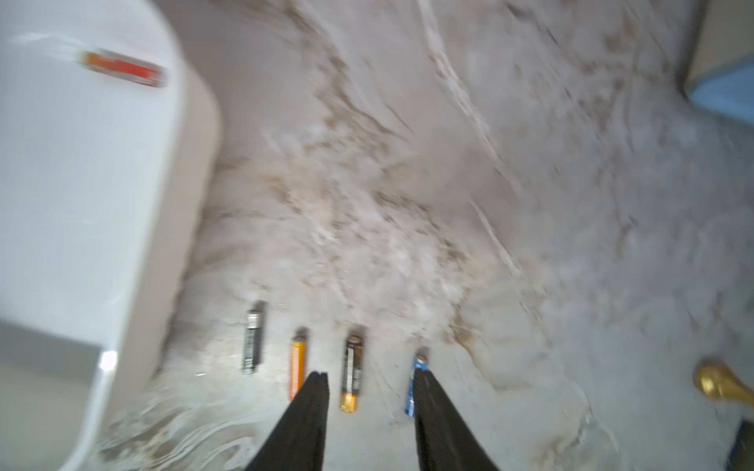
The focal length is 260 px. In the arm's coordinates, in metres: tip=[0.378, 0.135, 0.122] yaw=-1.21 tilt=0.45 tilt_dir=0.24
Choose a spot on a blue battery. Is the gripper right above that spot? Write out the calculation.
Blue battery: pixel (420, 360)
Where the gripper would land: (365, 302)
Error right in the picture ≈ 0.043 m
Error up in the picture ≈ -0.044 m
Picture right, in the arm's axes = (cos(yaw), sin(yaw)) = (cos(-1.21), sin(-1.21)) = (0.353, -0.936)
Picture up, in the arm's axes = (-sin(yaw), cos(yaw)) = (0.936, 0.353)
Move = error right * picture right + error up * picture up = 0.043 * (0.353, -0.936) + (-0.044) * (0.936, 0.353) = (-0.026, -0.056) m
Goal = tip + move = (0.378, 0.135) + (-0.026, -0.056) = (0.352, 0.079) m
Length of the move = sqrt((-0.026)^2 + (-0.056)^2) = 0.062 m
Lined up (within 0.02 m)? 0.062 >= 0.02, so no
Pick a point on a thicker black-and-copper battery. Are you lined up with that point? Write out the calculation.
Thicker black-and-copper battery: pixel (354, 344)
Where the gripper would land: (365, 302)
Error right in the picture ≈ -0.008 m
Error up in the picture ≈ -0.027 m
Picture right, in the arm's axes = (cos(yaw), sin(yaw)) = (cos(-1.21), sin(-1.21)) = (0.353, -0.936)
Picture up, in the arm's axes = (-sin(yaw), cos(yaw)) = (0.936, 0.353)
Move = error right * picture right + error up * picture up = -0.008 * (0.353, -0.936) + (-0.027) * (0.936, 0.353) = (-0.028, -0.002) m
Goal = tip + move = (0.378, 0.135) + (-0.028, -0.002) = (0.350, 0.133) m
Length of the move = sqrt((-0.028)^2 + (-0.002)^2) = 0.028 m
Lined up (within 0.02 m)? 0.028 >= 0.02, so no
